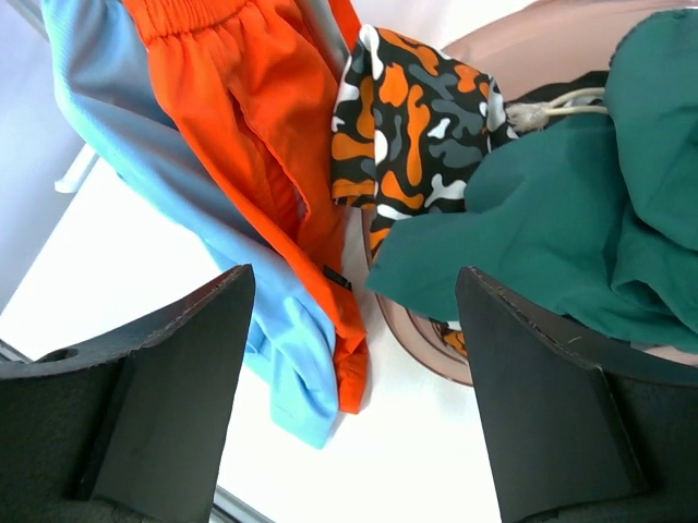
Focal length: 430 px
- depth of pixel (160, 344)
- 0.083 meters
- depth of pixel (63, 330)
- 0.621 meters
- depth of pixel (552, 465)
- 0.084 meters
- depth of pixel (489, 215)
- 0.255 meters
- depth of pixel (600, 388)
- 0.067 meters
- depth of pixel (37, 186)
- 0.645 meters
